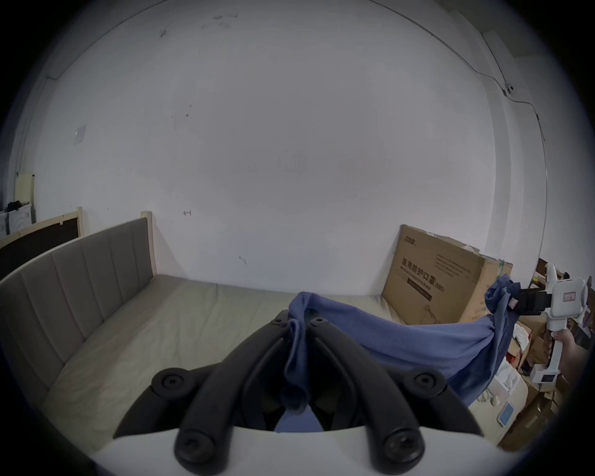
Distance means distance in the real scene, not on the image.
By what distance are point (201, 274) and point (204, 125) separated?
84.6 centimetres

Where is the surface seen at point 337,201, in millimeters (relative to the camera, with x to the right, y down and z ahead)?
(215, -202, 920)

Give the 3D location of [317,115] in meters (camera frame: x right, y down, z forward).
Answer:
(0.106, -0.652, 0.784)

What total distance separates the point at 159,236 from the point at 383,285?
148.5 cm

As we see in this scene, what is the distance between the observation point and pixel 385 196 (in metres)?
0.939

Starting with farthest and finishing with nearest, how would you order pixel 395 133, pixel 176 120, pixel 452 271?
pixel 395 133 > pixel 176 120 > pixel 452 271

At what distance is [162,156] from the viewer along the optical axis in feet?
2.403

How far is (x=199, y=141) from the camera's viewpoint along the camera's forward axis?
2.454ft

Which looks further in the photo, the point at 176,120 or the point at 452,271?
the point at 176,120

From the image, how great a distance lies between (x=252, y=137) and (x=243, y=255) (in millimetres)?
631

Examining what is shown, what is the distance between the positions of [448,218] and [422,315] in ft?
2.692

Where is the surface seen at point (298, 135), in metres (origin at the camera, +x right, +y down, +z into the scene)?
(0.006, -0.530, 0.807)

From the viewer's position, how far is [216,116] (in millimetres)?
723

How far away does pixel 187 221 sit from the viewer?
85.1 cm

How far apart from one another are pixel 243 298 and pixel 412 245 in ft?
3.255

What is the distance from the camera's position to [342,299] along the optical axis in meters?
1.006

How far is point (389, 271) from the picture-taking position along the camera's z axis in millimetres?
1071

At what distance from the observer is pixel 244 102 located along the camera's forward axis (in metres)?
0.720

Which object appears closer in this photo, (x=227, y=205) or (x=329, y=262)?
(x=227, y=205)

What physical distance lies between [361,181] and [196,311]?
1065 mm

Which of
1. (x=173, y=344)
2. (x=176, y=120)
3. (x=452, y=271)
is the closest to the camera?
(x=173, y=344)

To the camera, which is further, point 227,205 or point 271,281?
point 271,281

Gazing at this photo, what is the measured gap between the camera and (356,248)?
3.294 ft
